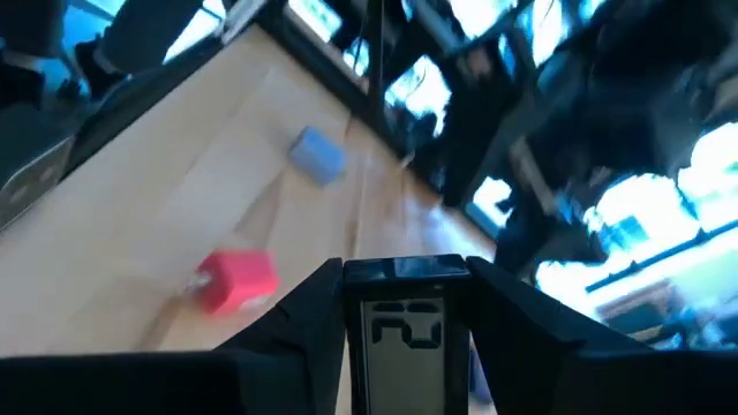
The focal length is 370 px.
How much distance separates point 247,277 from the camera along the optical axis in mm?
237

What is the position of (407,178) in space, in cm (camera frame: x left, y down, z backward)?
(-5.4, -5.2, -62.7)

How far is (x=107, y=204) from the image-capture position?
230 millimetres

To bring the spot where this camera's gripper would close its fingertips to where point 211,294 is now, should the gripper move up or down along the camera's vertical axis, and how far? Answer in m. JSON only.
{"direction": "down", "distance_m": 0.035}

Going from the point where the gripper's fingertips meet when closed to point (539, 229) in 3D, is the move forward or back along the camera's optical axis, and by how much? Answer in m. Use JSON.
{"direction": "forward", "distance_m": 0.145}

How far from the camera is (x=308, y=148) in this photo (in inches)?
15.77

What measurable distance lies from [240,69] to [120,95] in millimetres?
167

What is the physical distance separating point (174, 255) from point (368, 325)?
202 mm

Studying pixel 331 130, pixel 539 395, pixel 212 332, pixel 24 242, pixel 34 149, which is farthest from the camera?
pixel 331 130

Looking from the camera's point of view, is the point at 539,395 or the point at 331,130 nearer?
the point at 539,395

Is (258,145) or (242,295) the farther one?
(258,145)

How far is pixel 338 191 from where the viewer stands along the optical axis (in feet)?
1.44

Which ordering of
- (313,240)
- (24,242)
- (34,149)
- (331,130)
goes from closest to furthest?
1. (34,149)
2. (24,242)
3. (313,240)
4. (331,130)

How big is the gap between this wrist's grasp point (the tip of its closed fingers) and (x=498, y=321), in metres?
0.03

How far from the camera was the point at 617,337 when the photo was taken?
62 millimetres

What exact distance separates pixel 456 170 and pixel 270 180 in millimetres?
211

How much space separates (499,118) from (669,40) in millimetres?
120

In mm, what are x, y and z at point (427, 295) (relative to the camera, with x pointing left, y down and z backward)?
(-12, 21, -89)

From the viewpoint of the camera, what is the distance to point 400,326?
91 mm

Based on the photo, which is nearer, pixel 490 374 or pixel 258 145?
pixel 490 374

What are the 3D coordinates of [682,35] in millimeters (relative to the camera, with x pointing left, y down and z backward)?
(-183, -104, -221)

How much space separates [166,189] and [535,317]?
27.0 centimetres

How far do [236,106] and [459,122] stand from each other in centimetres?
25.7

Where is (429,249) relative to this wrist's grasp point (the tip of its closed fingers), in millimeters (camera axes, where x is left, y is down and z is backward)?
(-67, 40, -426)

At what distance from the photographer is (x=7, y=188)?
15.4 centimetres

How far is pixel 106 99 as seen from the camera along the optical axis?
0.888 feet

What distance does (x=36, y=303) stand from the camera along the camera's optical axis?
0.18 m
